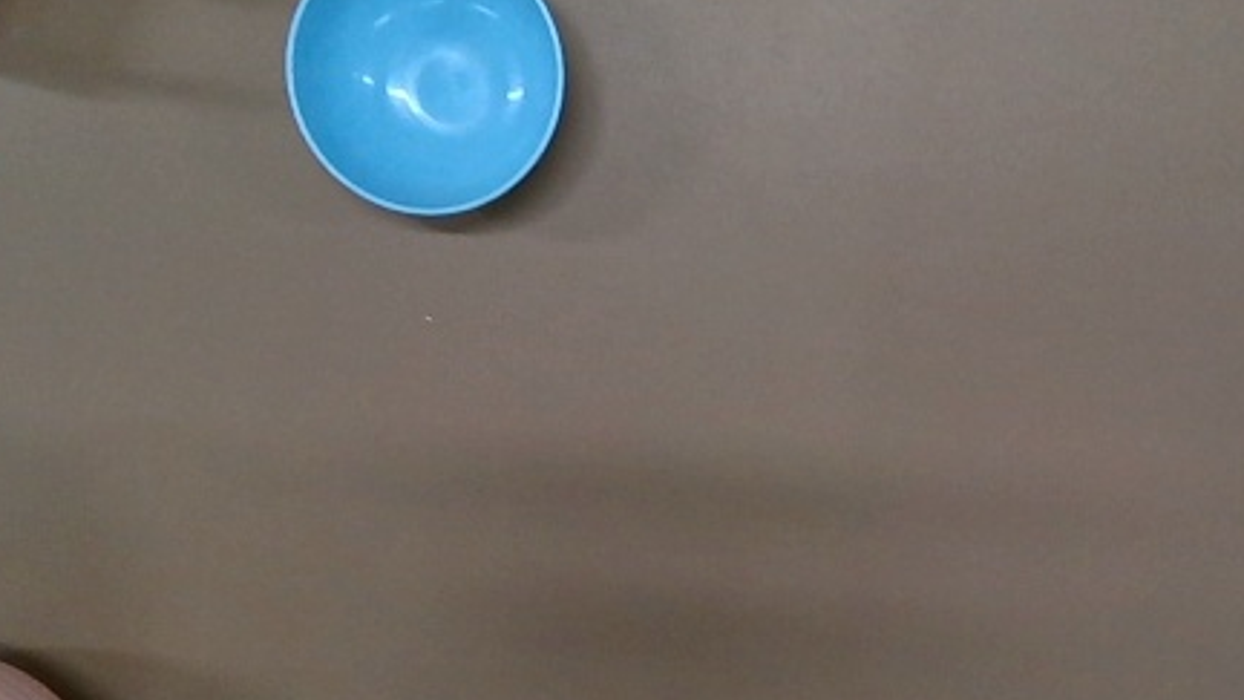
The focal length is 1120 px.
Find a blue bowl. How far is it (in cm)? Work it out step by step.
Position in the image: (427, 53)
Endpoints: (286, 72), (562, 72)
Apparent span = 562 - 286 = 276 px
True span ~ 13.3 cm
Distance = focal length * true span / apparent span = 1120 * 13.3 / 276 = 54.0 cm
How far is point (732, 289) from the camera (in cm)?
60.5
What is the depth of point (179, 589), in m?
0.637
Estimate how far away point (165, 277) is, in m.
0.608
